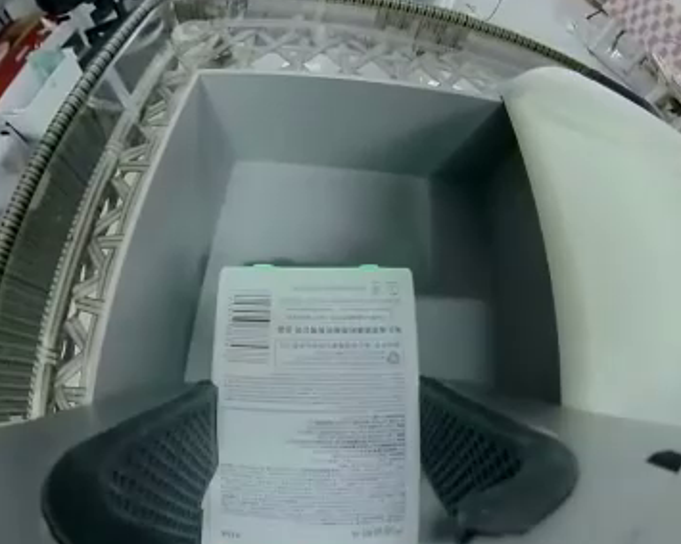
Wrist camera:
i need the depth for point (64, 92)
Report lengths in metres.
~0.722 metres
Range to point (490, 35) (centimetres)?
~22.3 centimetres
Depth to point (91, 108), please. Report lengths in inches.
~5.9 inches
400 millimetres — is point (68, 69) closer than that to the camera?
nope
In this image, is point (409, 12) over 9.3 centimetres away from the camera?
yep
